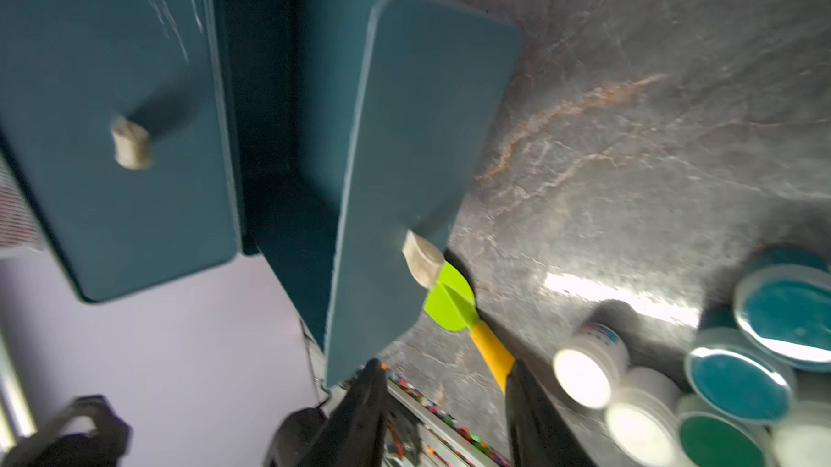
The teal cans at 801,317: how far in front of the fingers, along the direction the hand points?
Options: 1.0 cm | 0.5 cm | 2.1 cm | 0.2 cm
2.1 cm
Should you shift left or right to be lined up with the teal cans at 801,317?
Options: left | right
right
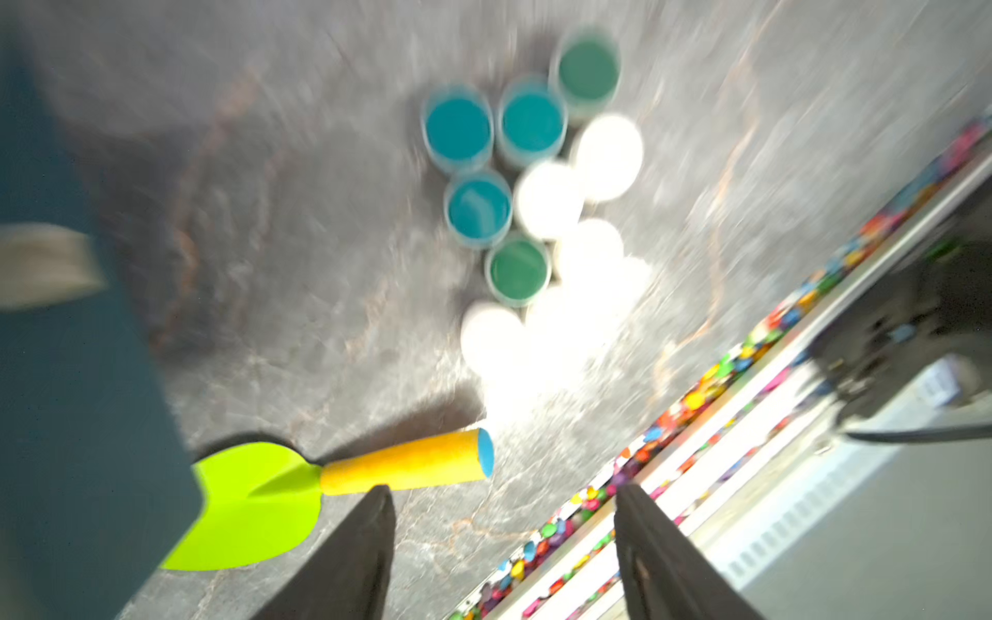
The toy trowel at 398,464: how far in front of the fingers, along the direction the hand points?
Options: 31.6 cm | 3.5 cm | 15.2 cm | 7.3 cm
7.3 cm
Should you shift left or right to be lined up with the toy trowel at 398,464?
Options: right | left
left
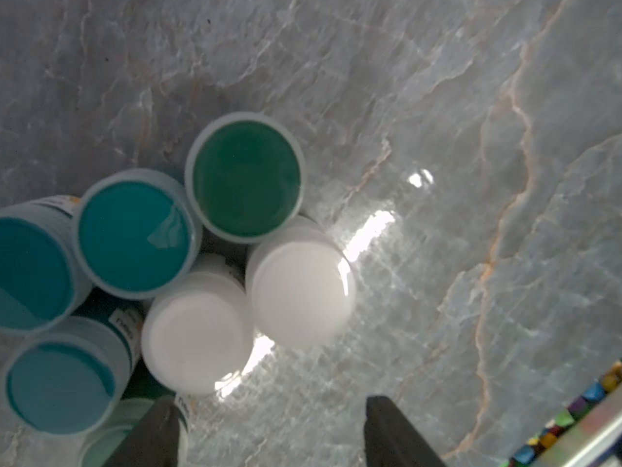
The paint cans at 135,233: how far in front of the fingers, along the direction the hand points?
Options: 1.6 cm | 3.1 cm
1.6 cm
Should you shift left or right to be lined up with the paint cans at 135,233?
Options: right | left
left
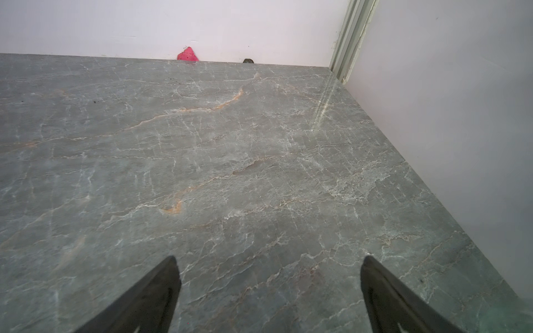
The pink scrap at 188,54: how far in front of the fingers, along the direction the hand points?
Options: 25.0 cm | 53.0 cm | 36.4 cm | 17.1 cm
36.4 cm
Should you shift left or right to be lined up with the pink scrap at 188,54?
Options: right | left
left
